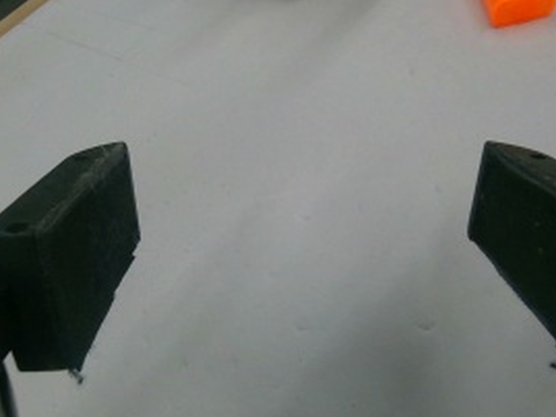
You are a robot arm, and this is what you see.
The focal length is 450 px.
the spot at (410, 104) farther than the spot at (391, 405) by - 58 millimeters
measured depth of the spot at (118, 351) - 152 millimeters
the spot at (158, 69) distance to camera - 248 millimeters
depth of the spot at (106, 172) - 90 millimeters
